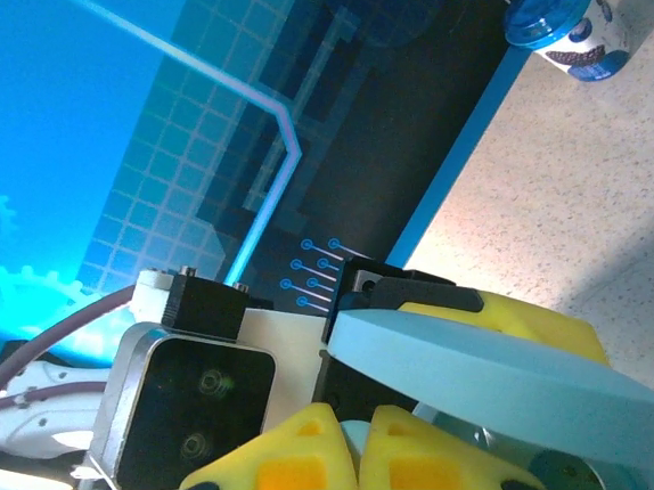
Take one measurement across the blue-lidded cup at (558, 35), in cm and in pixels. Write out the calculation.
Physical span ≈ 11.8 cm
Edge pixels: (506, 35), (627, 35)
Span in pixels = 627 - 506 = 121 px
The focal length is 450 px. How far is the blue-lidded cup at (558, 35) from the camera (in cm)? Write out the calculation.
Distance = focal length * physical span / span in pixels = 450 * 11.8 / 121 = 43.9 cm
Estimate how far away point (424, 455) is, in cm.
7.1
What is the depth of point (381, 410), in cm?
8.9
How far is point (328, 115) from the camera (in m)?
0.62
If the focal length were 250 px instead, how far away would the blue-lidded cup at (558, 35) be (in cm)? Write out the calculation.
Distance = focal length * physical span / span in pixels = 250 * 11.8 / 121 = 24.4 cm
